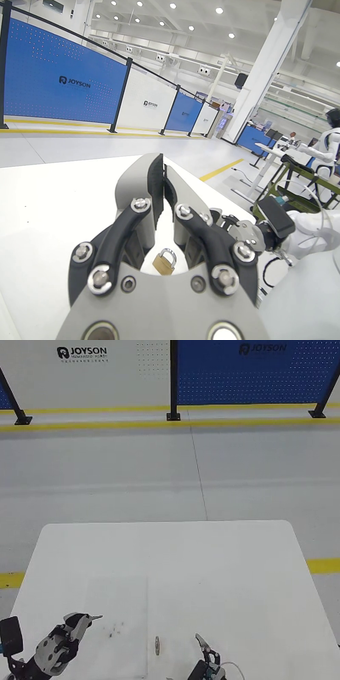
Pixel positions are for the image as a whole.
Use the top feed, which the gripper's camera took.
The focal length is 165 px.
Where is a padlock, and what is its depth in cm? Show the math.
Pixel: (164, 262)
Endpoints: (158, 253), (173, 270)
Size in the image = √((173 − 158)² + (270 − 253)²) = 23 px
Real size ≈ 4.4 cm
Depth = focal length × real size / size in the image = 165 × 4.4 / 23 = 31.6 cm
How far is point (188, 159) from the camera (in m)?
3.051
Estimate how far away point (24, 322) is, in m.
0.196
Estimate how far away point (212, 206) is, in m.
0.678
